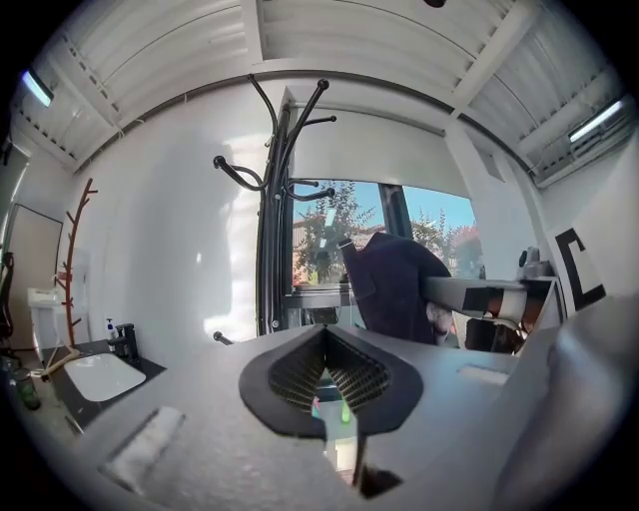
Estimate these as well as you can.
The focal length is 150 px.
[INFO] which farther the spot at pixel (252, 255) or the stand at (270, 201): The spot at pixel (252, 255)
[INFO] camera depth of the spot at pixel (356, 371): 0.072 m
[INFO] the spot at pixel (351, 154) depth: 0.876 m
